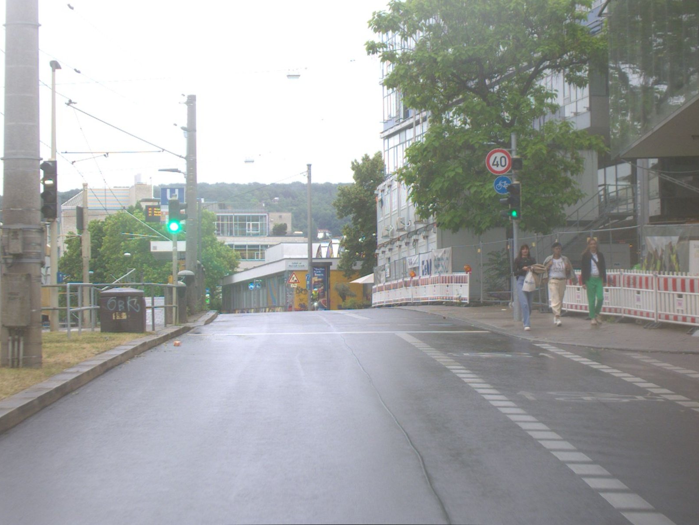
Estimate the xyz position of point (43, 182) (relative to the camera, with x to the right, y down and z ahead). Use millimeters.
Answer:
(-3603, -932, 17577)

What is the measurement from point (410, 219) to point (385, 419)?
47.6 m

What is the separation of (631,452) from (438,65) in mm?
39218

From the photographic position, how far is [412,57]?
165ft

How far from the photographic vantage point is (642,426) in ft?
45.3

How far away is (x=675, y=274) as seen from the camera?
2895 centimetres

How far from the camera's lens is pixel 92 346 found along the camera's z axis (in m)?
21.4

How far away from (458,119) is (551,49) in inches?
284

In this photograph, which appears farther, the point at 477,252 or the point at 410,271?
the point at 410,271

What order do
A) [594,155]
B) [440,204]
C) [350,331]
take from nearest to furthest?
1. [350,331]
2. [594,155]
3. [440,204]

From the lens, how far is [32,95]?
17.6 metres

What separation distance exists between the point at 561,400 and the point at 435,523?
8035mm

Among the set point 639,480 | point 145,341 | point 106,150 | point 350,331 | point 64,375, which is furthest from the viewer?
point 106,150

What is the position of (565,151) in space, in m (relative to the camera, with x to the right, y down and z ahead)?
(7.16, -3.64, 49.50)

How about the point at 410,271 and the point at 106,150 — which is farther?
the point at 410,271

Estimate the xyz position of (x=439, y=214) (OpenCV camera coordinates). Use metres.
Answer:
(3.12, -1.64, 51.67)

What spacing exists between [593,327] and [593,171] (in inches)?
1023

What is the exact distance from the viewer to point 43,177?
57.6 feet

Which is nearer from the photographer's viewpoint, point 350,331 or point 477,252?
point 350,331

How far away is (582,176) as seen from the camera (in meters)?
55.1

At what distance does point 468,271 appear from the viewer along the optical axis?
165 ft

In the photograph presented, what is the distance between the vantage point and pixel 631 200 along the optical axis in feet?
185

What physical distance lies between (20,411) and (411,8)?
3834 cm
